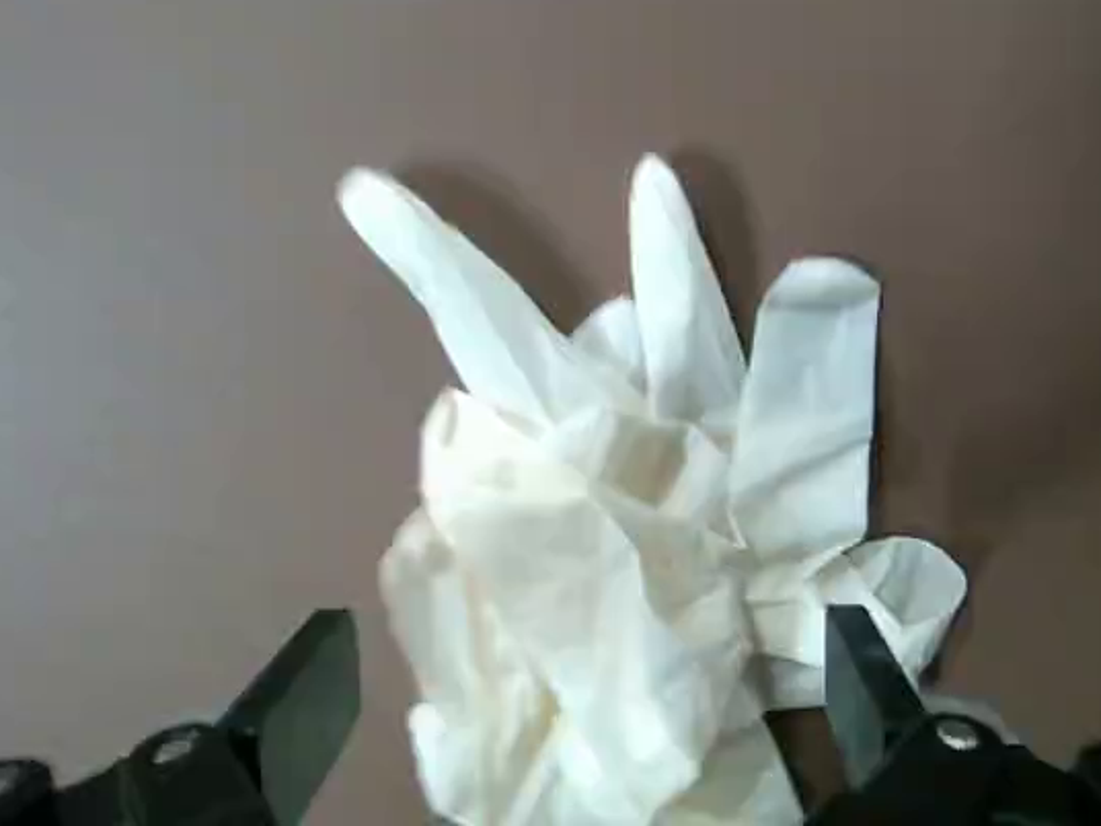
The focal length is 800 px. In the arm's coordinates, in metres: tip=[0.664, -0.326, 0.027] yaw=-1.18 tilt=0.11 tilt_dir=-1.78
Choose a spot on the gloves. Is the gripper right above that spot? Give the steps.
Gloves: pixel (619, 537)
Spot straight below the gripper: (597, 615)
Gap right in the picture ~ 0.004 m
Gap up in the picture ~ 0.016 m
Picture right, in the arm's axes = (cos(yaw), sin(yaw)) = (cos(-1.18), sin(-1.18)) = (0.381, -0.925)
Picture up, in the arm's axes = (-sin(yaw), cos(yaw)) = (0.925, 0.381)
Move = gap right * picture right + gap up * picture up = 0.004 * (0.381, -0.925) + 0.016 * (0.925, 0.381) = (0.016, 0.002) m
New position = tip + move = (0.664, -0.326) + (0.016, 0.002) = (0.680, -0.324) m
Length of the move = sqrt(0.016**2 + 0.002**2) = 0.016 m
Lined up (within 0.02 m)? 0.016 < 0.02, so yes
